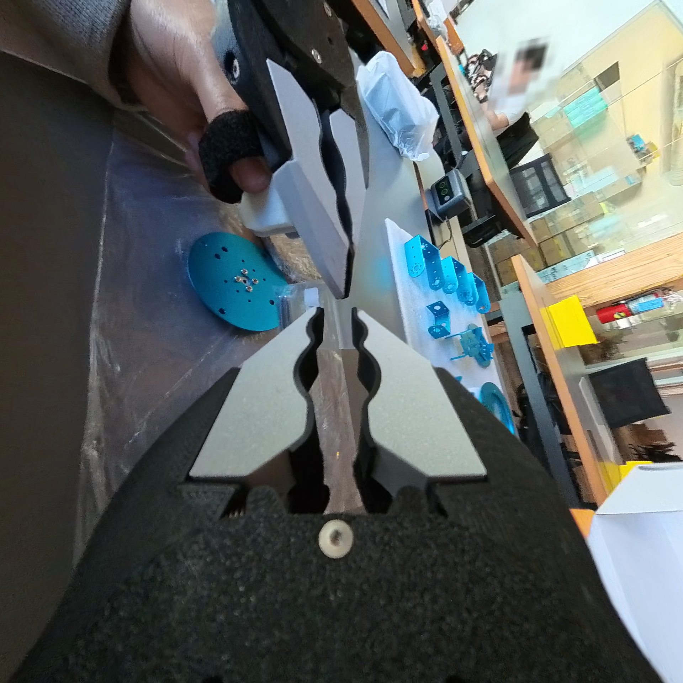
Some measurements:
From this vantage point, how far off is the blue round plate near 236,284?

20.5cm

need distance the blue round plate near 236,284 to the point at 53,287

9.3cm

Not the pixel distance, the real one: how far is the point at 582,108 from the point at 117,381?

562.6cm

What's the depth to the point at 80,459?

12.7cm

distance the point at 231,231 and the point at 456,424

21.4cm

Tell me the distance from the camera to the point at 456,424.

7.5cm

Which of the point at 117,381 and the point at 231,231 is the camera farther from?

the point at 231,231

